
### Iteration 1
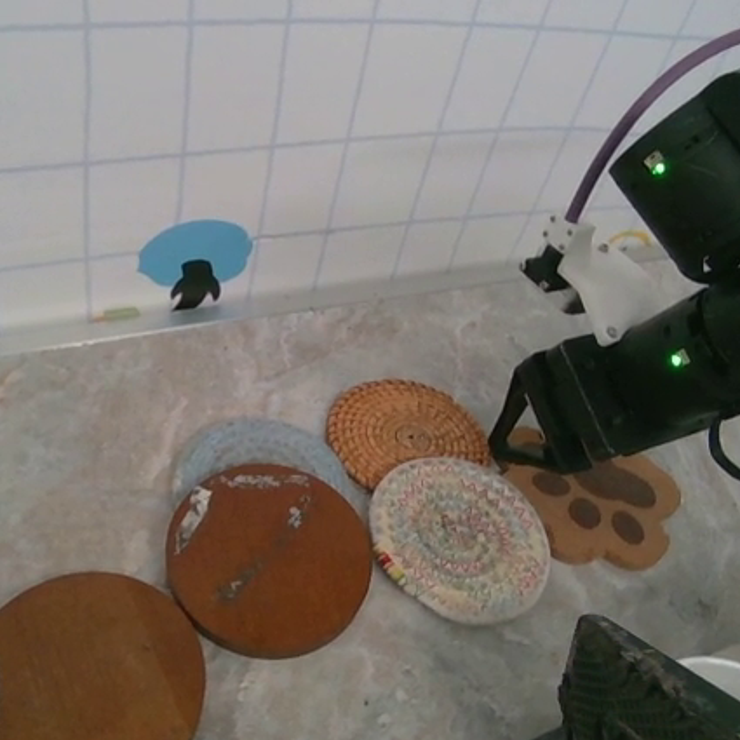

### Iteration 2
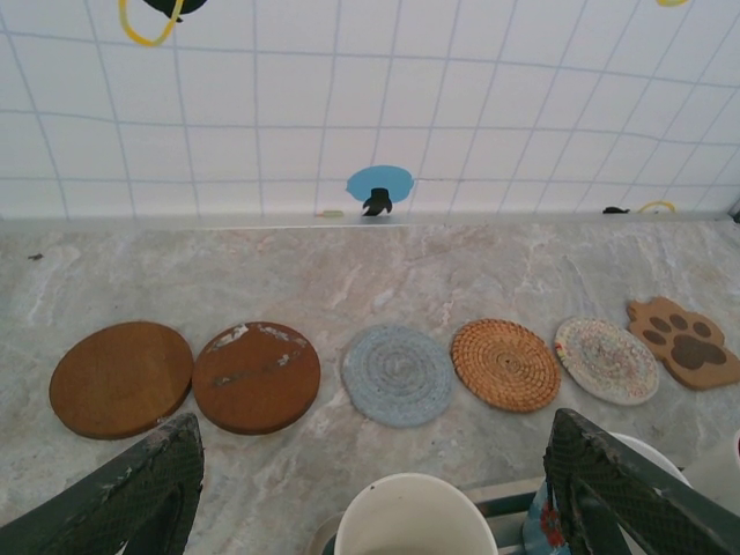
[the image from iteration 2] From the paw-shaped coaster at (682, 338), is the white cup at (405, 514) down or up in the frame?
Down
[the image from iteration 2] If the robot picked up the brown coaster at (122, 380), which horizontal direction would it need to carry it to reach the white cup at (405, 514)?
Right
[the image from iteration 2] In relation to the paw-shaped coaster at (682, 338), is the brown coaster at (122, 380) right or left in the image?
Left
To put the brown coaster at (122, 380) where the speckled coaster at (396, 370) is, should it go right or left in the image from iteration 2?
Right
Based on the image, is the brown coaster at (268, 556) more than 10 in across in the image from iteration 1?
Nope
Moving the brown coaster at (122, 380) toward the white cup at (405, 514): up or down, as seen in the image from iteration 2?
Down
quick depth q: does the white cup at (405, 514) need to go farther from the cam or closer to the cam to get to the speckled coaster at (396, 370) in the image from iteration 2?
Farther
